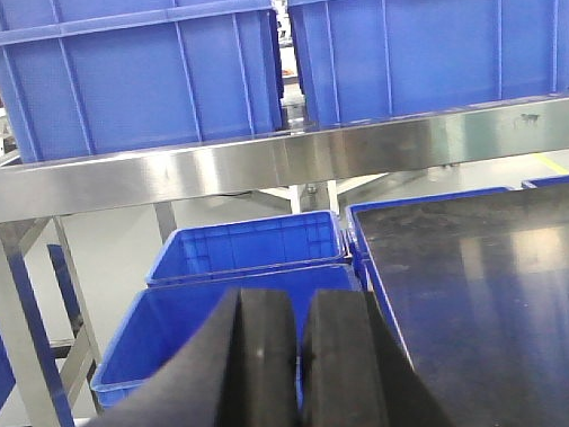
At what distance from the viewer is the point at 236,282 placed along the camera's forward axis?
1141mm

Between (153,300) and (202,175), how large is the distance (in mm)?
518

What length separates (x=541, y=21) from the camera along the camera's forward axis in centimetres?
65.6

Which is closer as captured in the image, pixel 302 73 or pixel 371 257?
pixel 371 257

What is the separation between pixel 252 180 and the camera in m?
0.646

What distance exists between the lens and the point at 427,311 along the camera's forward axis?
0.436 meters

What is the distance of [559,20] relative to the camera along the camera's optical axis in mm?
655

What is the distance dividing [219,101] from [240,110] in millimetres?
28

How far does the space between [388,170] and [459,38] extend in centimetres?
18.1

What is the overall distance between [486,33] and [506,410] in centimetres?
48.0

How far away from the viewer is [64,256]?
4.633 feet

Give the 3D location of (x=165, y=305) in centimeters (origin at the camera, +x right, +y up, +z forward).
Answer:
(-23.6, -18.3, 110.4)

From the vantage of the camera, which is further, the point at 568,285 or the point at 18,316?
the point at 18,316

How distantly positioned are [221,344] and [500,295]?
395mm

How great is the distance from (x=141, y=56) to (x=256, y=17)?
0.141 meters

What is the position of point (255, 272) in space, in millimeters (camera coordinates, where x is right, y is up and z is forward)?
(-61, -121, 1150)

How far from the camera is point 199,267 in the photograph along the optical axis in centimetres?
141.9

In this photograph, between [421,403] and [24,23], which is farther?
[24,23]

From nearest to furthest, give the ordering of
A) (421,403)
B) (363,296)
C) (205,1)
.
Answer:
(421,403)
(363,296)
(205,1)

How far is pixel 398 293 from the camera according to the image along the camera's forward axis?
0.469 m

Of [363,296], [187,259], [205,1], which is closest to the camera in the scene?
[363,296]

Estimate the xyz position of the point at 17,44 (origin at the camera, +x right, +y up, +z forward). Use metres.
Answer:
(-0.305, 0.194, 0.636)

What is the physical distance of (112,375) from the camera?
2.824 ft
